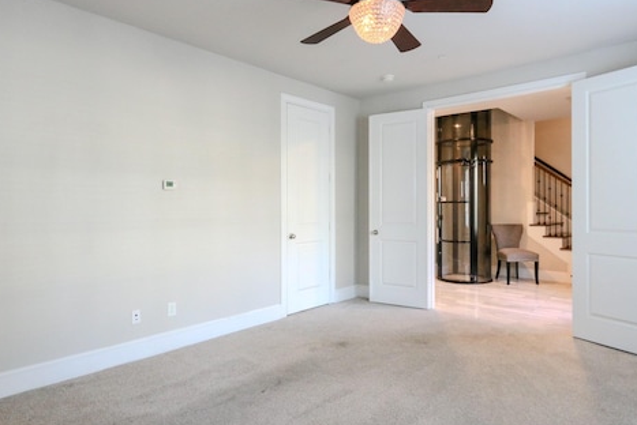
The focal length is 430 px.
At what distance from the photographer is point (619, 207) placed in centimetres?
344

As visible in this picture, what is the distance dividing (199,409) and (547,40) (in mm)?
3827

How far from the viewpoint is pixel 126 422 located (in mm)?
2456

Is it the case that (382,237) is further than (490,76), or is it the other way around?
(382,237)

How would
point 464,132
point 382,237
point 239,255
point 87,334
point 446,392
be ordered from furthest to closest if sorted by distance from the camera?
point 464,132, point 382,237, point 239,255, point 87,334, point 446,392

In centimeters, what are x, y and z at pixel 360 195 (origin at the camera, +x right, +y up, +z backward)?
(56, 23, -565)

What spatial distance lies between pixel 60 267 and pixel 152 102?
1430mm

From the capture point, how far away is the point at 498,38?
3507 millimetres

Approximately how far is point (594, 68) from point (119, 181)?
415 cm

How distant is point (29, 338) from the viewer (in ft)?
9.67

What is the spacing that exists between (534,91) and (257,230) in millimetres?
3084

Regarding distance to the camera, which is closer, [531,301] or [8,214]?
[8,214]

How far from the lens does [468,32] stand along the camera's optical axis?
336 centimetres

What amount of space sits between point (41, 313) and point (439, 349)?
116 inches

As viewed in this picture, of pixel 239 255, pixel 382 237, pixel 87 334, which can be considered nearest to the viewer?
pixel 87 334

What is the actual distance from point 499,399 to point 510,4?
262cm

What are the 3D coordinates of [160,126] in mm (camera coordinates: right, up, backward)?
(-1297, 716, -3626)

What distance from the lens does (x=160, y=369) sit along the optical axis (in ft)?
10.7

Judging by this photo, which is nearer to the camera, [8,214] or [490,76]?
[8,214]

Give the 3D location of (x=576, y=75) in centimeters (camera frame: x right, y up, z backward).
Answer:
(239, 127, -387)

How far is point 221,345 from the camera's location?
3.77 m

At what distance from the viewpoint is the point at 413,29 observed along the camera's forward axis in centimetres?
333

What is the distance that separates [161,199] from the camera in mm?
3625
